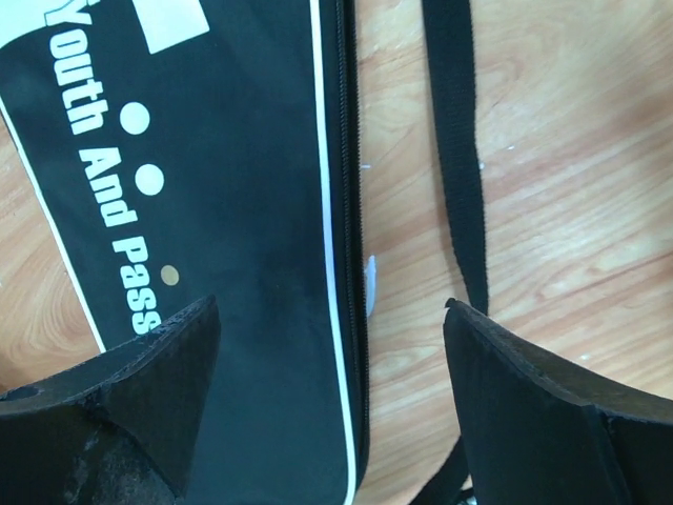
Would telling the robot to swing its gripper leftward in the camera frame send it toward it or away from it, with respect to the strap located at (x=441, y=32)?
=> Away from it.
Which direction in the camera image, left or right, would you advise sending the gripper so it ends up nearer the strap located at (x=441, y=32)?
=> Right.
